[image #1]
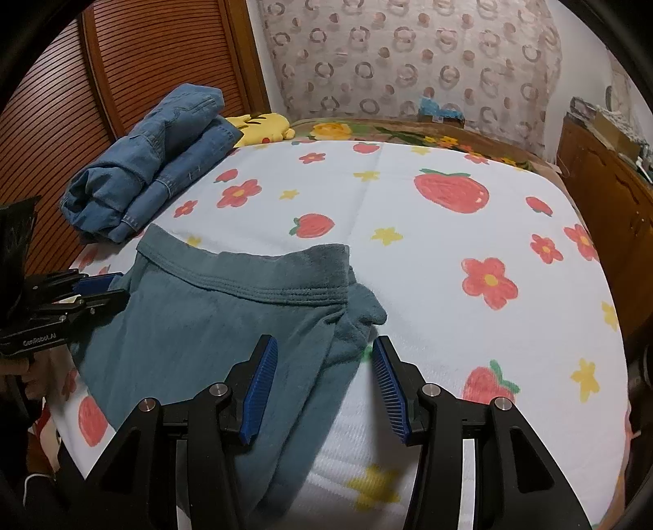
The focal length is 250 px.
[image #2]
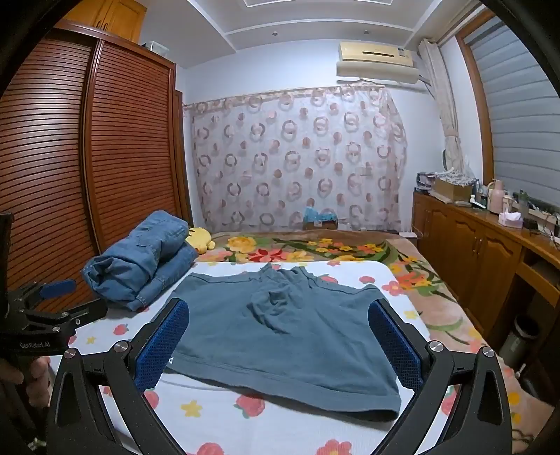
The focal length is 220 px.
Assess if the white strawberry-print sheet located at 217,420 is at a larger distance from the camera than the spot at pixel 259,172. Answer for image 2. no
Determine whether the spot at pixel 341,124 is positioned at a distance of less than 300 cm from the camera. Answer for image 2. yes
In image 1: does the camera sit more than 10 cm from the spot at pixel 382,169 yes
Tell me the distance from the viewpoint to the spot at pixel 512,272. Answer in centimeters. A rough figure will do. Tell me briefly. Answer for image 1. Approximately 15 cm.
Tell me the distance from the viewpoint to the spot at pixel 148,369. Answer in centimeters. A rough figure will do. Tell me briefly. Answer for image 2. The camera is 6 cm from the spot at pixel 148,369.
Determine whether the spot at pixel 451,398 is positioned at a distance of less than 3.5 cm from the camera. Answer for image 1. no
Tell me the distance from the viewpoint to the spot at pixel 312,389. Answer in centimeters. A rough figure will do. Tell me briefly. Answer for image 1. About 12 cm from the camera.
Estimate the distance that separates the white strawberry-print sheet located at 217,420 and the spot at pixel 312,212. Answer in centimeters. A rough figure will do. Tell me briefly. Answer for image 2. Roughly 205 cm in a straight line.
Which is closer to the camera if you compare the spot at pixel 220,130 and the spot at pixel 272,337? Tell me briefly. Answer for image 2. Pretty sure it's the spot at pixel 272,337.
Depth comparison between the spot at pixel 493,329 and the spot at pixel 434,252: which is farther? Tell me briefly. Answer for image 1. The spot at pixel 434,252 is the more distant one.
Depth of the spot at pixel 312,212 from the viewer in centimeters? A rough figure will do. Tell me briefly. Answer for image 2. Approximately 212 cm.
